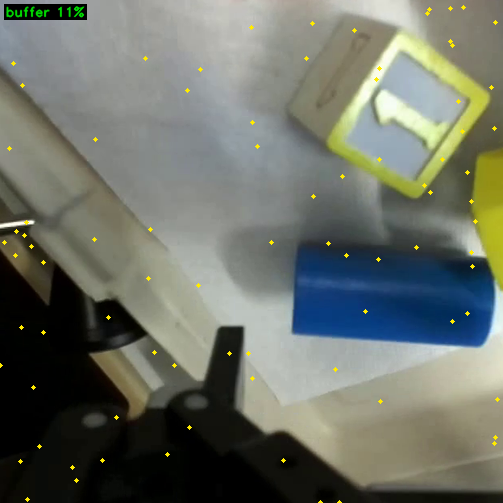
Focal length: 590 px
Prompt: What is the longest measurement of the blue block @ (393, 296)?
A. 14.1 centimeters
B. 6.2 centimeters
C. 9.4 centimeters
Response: B

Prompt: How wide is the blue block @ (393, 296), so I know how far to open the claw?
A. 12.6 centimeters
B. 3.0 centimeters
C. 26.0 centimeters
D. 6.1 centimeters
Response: B

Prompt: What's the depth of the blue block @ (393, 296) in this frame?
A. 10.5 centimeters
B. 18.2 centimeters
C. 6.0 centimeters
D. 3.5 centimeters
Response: B

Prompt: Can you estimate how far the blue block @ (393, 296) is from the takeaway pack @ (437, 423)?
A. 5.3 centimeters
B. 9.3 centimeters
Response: B

